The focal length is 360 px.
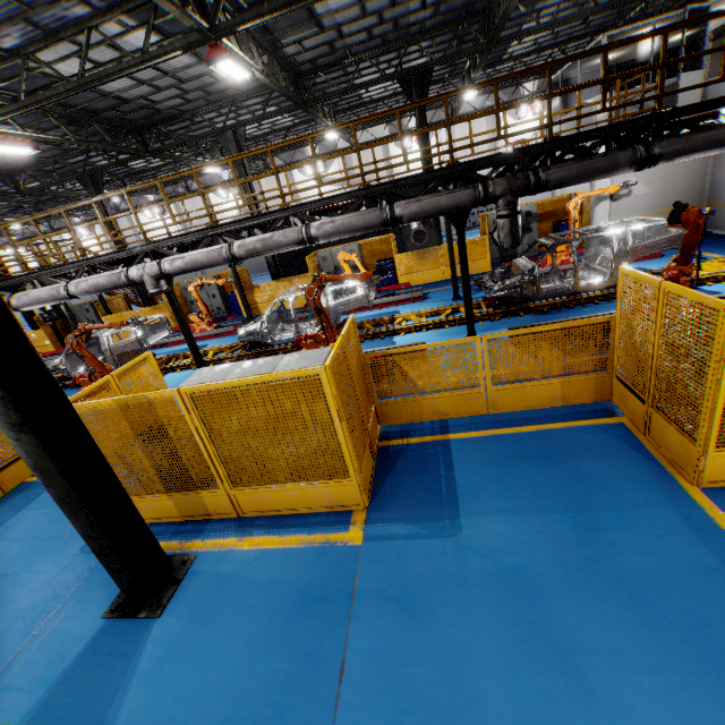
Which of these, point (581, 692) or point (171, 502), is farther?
point (171, 502)

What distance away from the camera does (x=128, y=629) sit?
425 centimetres

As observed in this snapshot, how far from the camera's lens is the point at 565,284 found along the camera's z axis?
414 inches

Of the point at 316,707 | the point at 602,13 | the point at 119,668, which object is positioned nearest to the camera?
the point at 316,707

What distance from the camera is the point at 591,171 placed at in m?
7.21

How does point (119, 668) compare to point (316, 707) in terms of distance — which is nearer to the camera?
point (316, 707)

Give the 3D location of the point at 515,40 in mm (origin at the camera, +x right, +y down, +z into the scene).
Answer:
(5677, -11919, 13406)

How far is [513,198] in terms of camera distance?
760cm

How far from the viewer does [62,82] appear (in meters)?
10.9

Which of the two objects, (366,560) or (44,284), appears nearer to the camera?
(366,560)

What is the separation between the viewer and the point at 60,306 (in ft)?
50.3

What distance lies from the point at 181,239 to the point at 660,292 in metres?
10.0

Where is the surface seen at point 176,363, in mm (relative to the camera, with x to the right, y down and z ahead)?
(-6607, 20, 12852)

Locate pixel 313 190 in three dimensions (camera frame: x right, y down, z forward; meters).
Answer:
(-4.16, -14.49, 30.61)

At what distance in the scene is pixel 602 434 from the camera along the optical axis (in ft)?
17.7

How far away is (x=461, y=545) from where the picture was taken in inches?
168

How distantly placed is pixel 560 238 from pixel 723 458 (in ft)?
24.0

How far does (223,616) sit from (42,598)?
115 inches

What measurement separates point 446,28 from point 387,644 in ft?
60.5

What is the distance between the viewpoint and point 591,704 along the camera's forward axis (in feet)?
9.21

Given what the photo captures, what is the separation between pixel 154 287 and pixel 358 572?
879 cm

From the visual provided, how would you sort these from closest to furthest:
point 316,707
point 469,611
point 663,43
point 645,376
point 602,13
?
point 316,707 < point 469,611 < point 645,376 < point 663,43 < point 602,13

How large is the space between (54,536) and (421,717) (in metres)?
6.45
